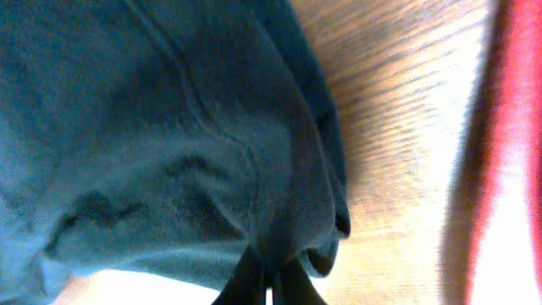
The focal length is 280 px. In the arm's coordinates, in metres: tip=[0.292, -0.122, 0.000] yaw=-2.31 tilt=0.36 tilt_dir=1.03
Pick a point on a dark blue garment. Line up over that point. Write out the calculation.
Dark blue garment: pixel (174, 176)
Where the gripper would land: (277, 232)
Error right in the image ≈ -0.043 m
Error up in the image ≈ 0.015 m
Image right, in the arm's axes = (cos(yaw), sin(yaw)) = (cos(-2.31), sin(-2.31)) = (-0.674, -0.739)
Image up, in the arm's axes = (-sin(yaw), cos(yaw)) = (0.739, -0.674)
Move = error right × image right + error up × image up = -0.043 × (-0.674, -0.739) + 0.015 × (0.739, -0.674) = (0.040, 0.022) m
New position = tip + move = (0.292, -0.122) + (0.040, 0.022) = (0.332, -0.100) m
Distance to move = √(0.040² + 0.022²) = 0.046 m
Lined up already (within 0.02 m)? 0.046 ≥ 0.02, so no
